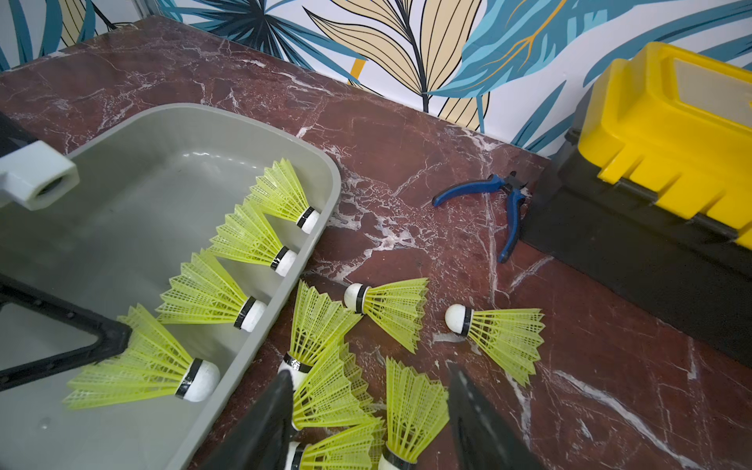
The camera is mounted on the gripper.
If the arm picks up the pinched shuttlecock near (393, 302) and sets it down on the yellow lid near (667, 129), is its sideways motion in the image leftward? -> no
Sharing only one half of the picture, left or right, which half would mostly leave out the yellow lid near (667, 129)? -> left
